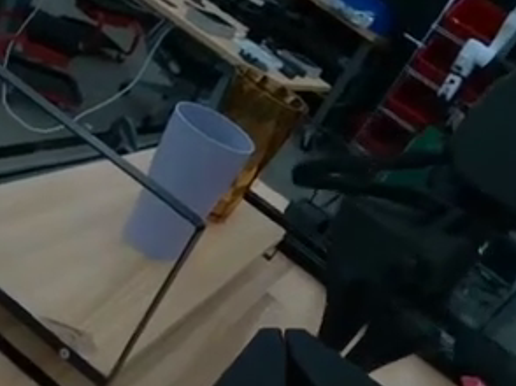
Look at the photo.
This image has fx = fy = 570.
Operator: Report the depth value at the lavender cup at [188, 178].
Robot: 47.8cm
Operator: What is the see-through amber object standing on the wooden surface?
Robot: A drinking glass or tumbler
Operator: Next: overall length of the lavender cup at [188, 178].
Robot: 14.4cm
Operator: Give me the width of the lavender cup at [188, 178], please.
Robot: 6.9cm
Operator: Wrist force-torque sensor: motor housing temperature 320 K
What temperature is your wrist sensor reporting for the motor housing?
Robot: 320 K
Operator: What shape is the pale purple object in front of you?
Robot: It is a tapered cylinder, a little wider at its rim than at its base.
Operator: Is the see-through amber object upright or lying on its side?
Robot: Upright
